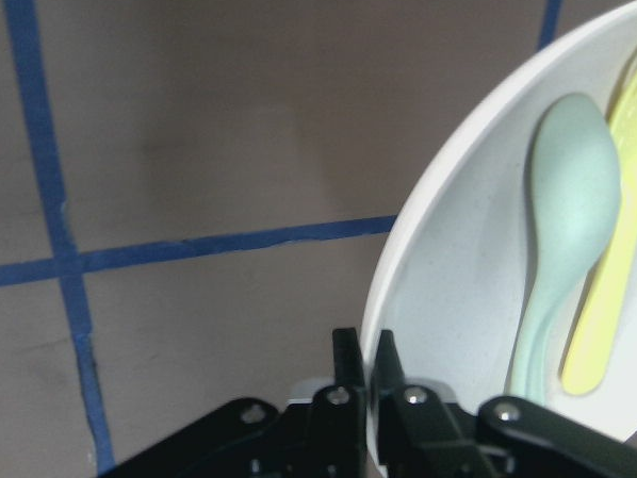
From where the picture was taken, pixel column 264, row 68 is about 8.6 inches away.
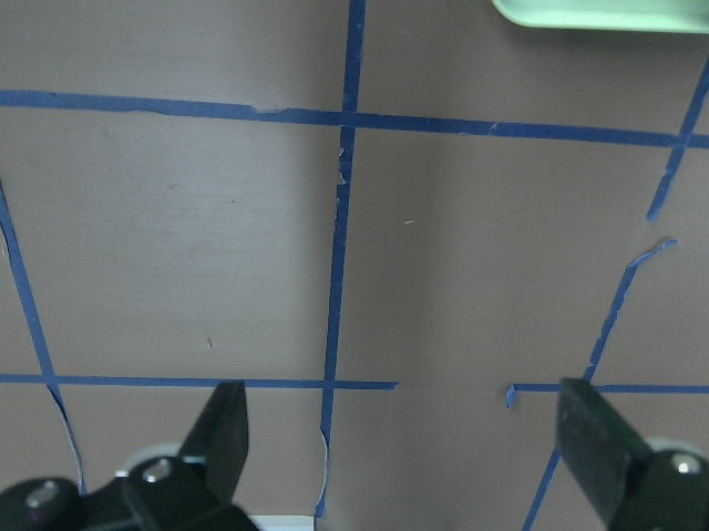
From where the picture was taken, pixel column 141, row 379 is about 17.4 inches away.
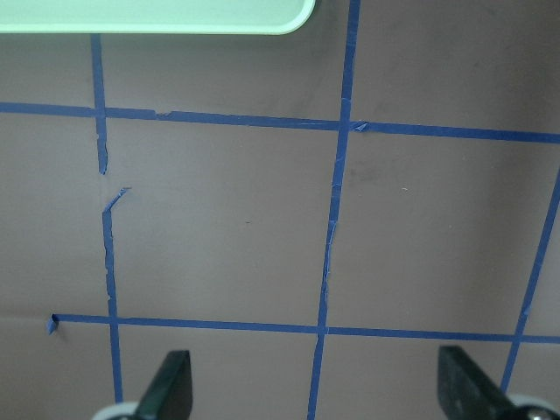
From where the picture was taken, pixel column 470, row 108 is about 15.9 inches away.
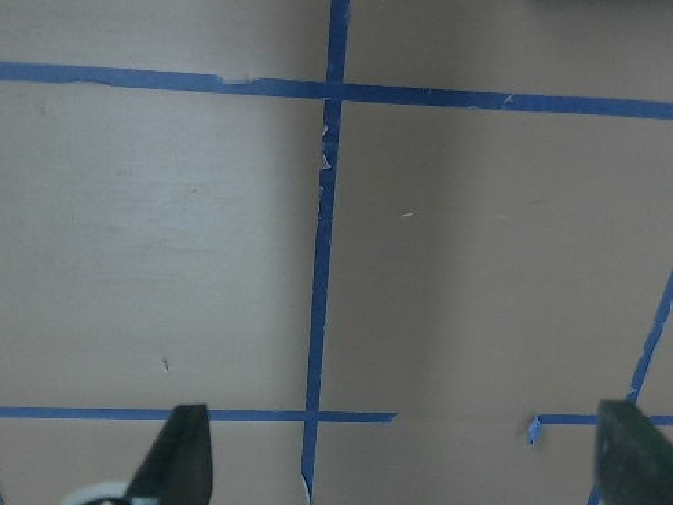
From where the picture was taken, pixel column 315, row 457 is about 19.1 inches away.
